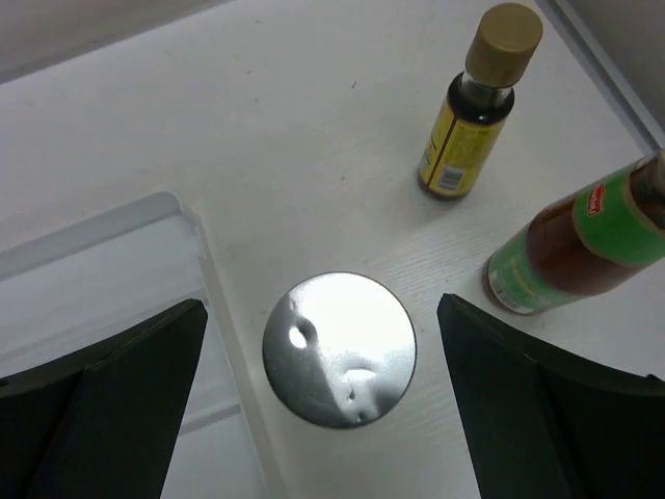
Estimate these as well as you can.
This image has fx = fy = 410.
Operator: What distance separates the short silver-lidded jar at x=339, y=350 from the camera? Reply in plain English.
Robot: The distance from the camera to the short silver-lidded jar at x=339, y=350 is 14.7 centimetres.
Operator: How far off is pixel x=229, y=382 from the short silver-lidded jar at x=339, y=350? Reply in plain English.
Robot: distance from the short silver-lidded jar at x=339, y=350 to pixel x=229, y=382 is roughly 17.1 centimetres
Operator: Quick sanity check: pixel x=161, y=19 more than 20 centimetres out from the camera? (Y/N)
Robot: Y
